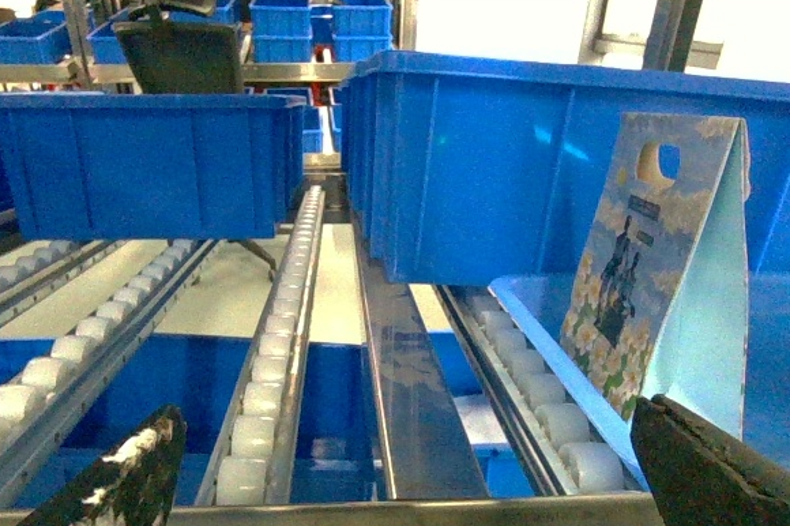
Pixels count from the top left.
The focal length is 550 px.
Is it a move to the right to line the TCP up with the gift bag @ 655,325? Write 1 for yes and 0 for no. 1
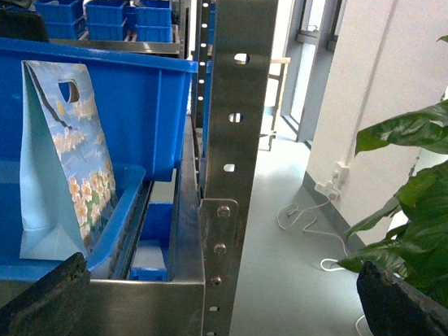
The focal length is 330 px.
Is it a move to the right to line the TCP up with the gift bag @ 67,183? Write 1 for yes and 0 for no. 0
